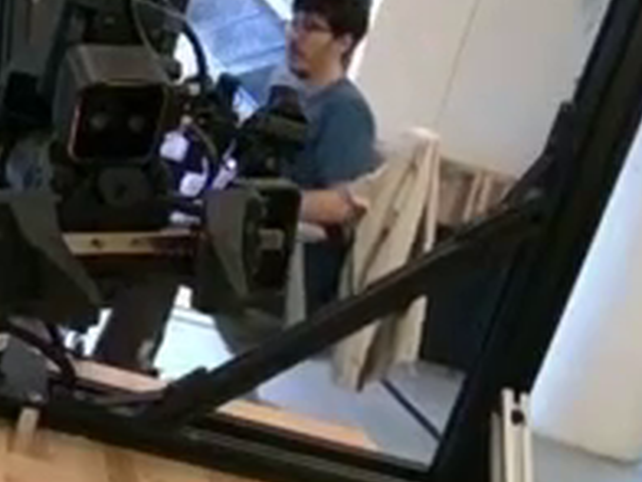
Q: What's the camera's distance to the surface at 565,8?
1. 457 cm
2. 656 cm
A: 1.
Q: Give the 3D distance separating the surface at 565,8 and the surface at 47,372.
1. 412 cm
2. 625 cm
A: 1.
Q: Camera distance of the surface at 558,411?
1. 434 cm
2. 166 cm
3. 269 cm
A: 1.
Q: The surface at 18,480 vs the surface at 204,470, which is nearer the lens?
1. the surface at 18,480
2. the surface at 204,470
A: 1.
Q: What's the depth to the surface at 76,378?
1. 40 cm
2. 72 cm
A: 2.
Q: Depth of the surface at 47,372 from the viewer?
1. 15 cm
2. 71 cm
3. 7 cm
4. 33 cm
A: 2.
